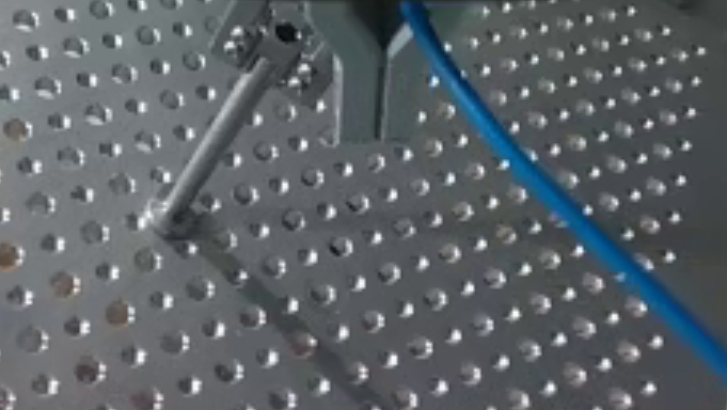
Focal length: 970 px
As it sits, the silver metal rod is 10.7 centimetres tall.
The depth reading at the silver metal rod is 32.8 centimetres.
